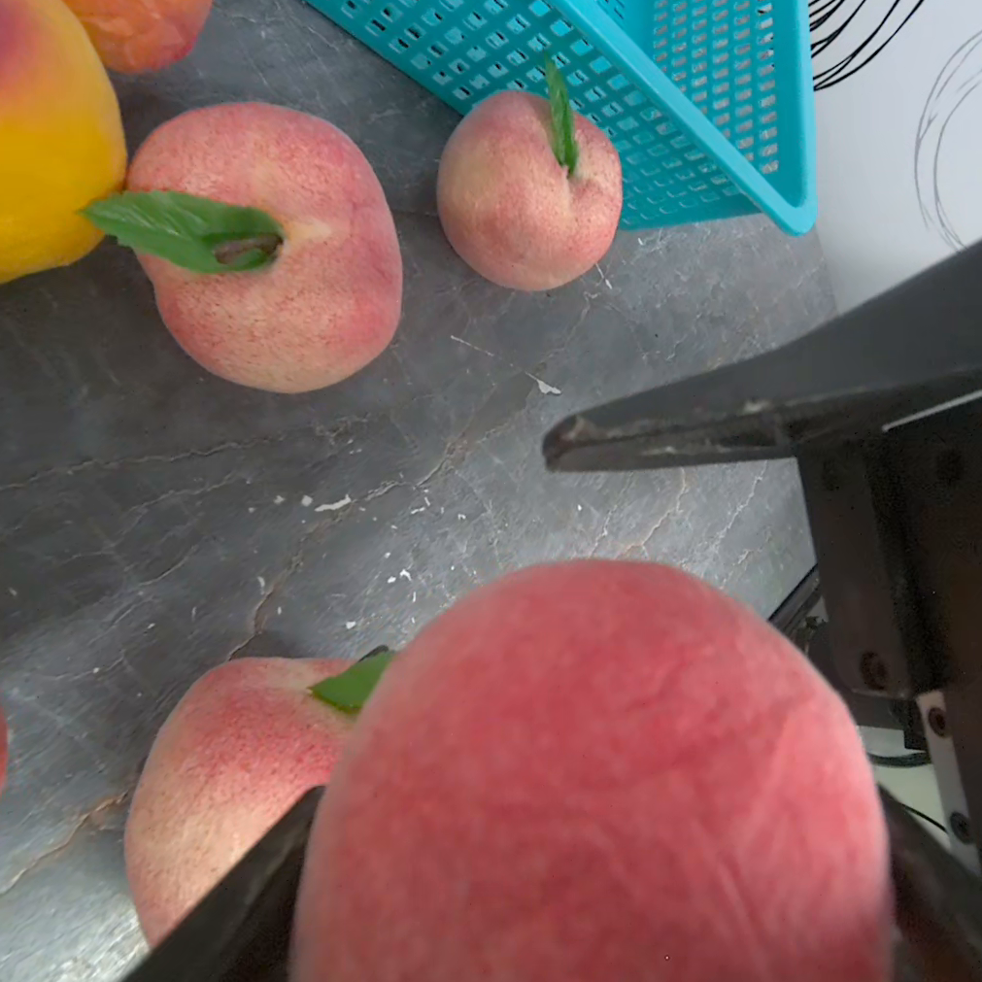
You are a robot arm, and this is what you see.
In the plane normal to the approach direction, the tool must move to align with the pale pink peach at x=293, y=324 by 8.2 cm to the left and 3.4 cm up.
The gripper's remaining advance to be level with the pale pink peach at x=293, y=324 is 11.3 cm.
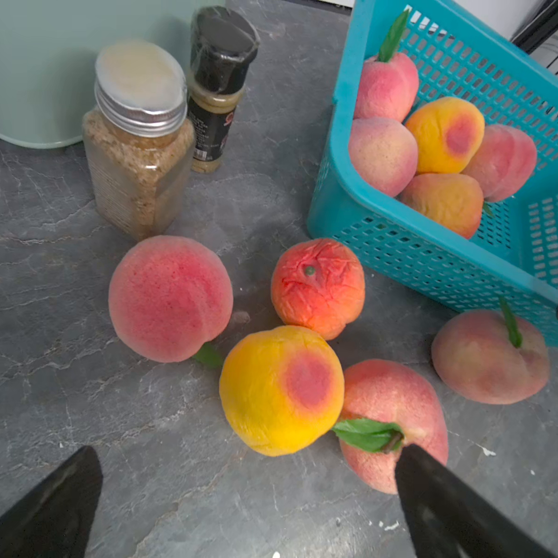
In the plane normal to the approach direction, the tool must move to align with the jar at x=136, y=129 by 5.2 cm to the left and 8.2 cm up.
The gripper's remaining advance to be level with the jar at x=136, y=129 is 10.1 cm.
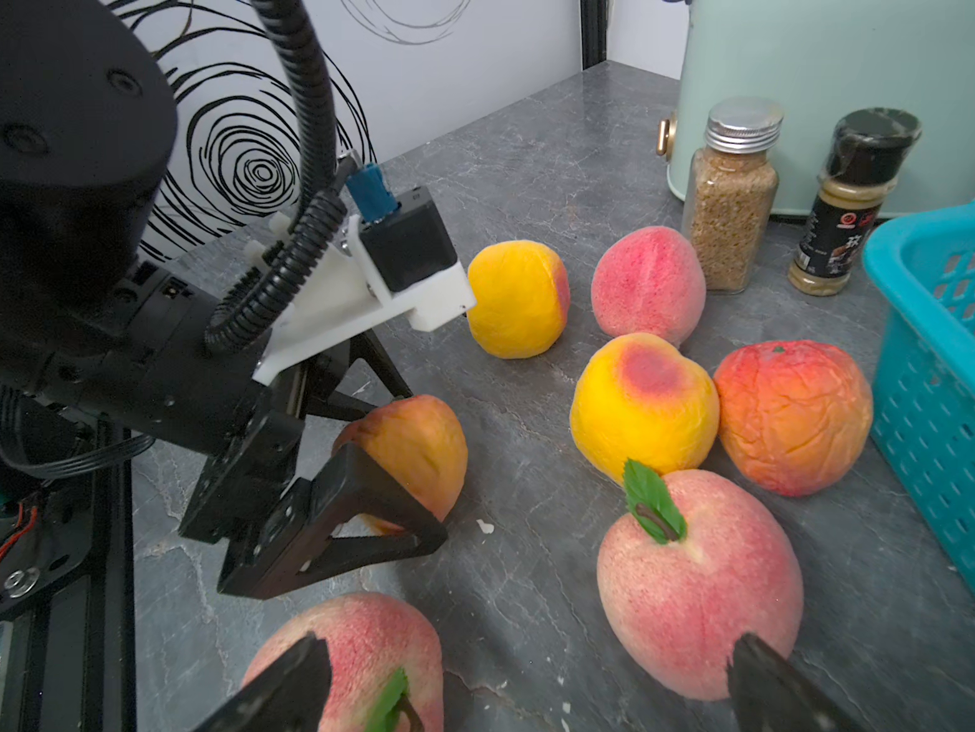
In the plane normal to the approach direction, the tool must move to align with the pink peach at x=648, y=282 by 6.9 cm to the right and 2.1 cm up.
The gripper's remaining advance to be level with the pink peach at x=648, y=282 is 18.6 cm.
